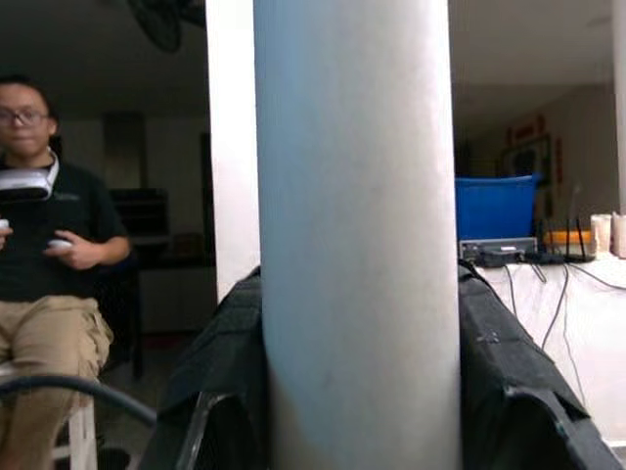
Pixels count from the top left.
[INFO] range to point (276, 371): 7 centimeters
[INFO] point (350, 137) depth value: 6 centimeters
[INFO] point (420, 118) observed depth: 6 centimeters
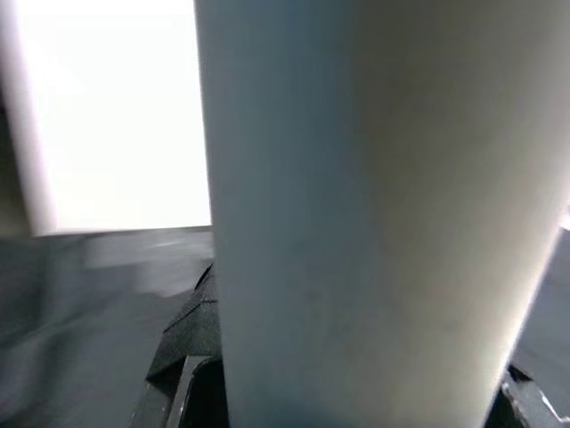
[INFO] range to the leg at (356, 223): 4 centimeters
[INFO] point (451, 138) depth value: 4 centimeters
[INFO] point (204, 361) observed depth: 6 centimeters
